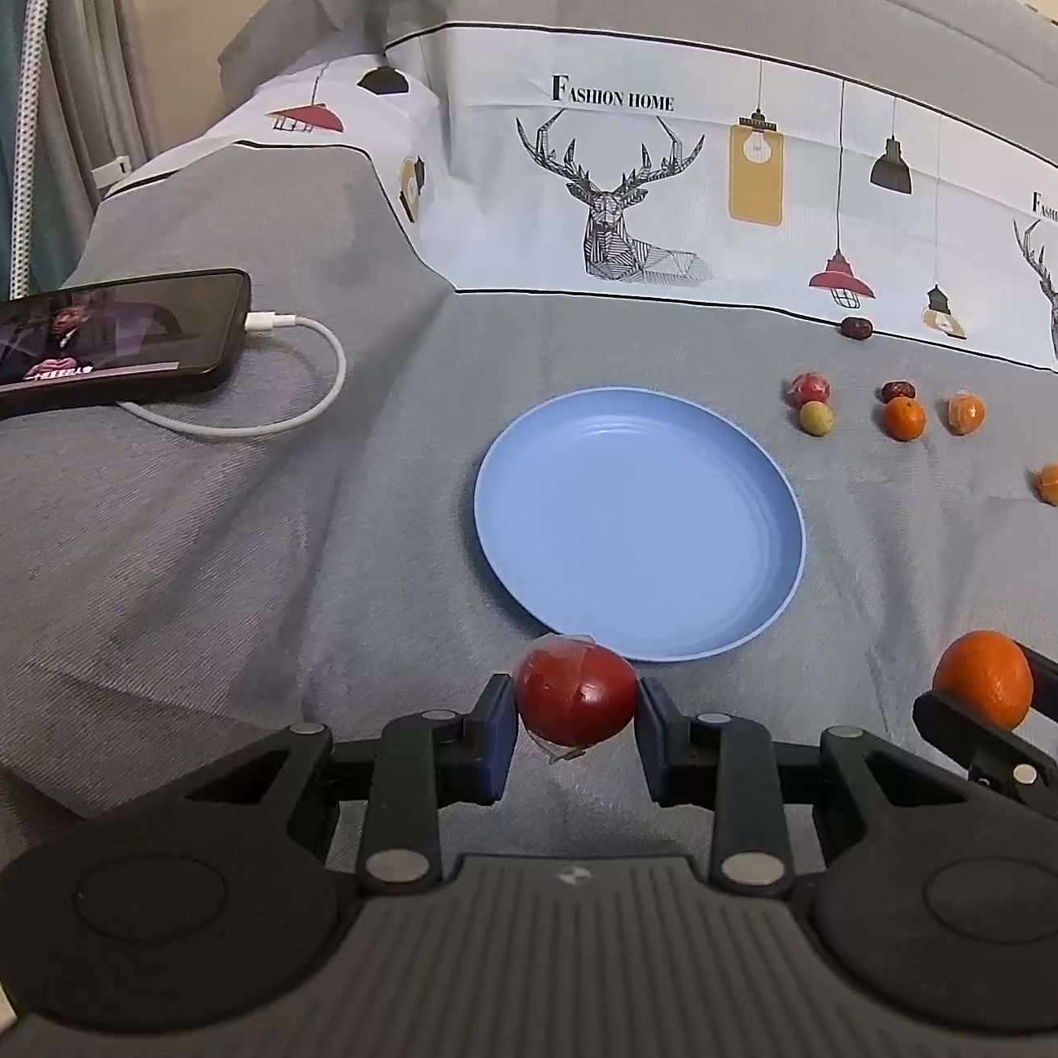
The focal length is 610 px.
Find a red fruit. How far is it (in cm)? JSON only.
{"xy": [575, 692], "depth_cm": 13.6}
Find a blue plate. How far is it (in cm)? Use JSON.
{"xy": [643, 526], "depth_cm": 36.6}
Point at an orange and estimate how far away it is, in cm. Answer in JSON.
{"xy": [982, 670], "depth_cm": 15.2}
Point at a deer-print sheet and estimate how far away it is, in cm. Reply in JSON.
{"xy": [535, 159], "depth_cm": 51.3}
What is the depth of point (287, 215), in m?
0.286
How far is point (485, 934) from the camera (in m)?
0.049
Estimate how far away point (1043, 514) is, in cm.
42.1
